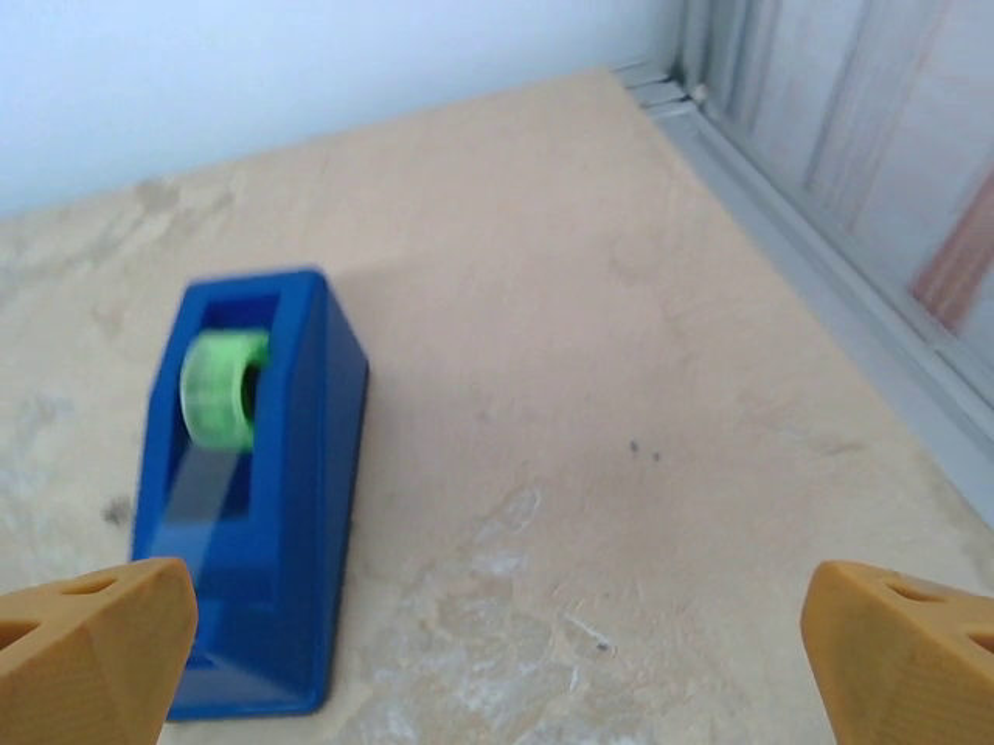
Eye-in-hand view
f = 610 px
Question: how far is the hand from the green roll at the finger tips
Tell me briefly.
Answer: Measured from the fingertips, the green roll is 14.1 cm away.

